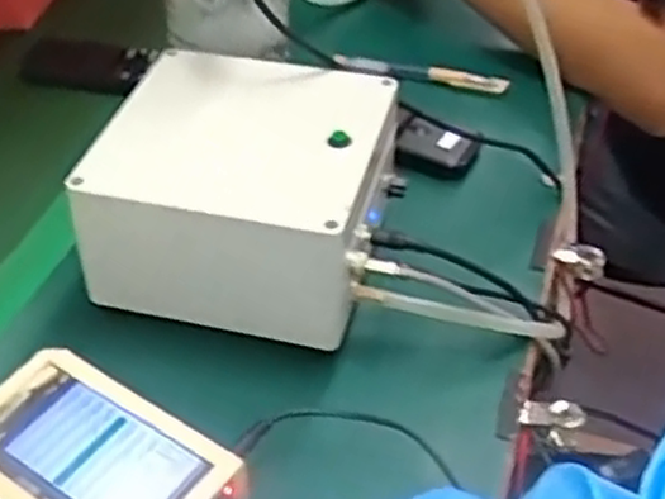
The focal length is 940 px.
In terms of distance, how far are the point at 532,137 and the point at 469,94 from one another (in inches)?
2.49

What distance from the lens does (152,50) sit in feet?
2.623

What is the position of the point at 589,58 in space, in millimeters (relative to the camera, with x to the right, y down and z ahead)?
(207, -154, 769)

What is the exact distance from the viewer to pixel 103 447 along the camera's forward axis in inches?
18.27

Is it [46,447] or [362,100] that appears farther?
[362,100]

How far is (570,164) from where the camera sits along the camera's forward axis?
0.669 meters

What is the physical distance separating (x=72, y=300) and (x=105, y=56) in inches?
13.22

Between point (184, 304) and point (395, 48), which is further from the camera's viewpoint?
point (395, 48)

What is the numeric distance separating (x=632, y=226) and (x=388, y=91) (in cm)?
51.7

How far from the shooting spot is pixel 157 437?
46.7 centimetres

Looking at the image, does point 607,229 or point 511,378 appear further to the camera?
point 607,229

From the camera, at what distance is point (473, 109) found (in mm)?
785

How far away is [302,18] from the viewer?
2.687ft

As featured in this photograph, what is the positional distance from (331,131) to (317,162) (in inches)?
0.98

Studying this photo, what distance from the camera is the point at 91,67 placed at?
83.2 cm

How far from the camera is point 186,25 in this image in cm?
64.0

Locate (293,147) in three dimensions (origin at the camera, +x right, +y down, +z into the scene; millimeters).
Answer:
(-23, -59, 543)

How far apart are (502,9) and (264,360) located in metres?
0.412

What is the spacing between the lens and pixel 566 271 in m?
0.634

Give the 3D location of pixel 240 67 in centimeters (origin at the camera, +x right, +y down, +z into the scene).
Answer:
(-5.9, -11.7, 60.1)

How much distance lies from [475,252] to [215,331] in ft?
0.848

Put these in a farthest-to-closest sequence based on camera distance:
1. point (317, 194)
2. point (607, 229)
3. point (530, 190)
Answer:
point (607, 229), point (530, 190), point (317, 194)

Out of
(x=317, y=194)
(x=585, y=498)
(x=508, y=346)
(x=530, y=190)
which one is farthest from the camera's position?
(x=530, y=190)
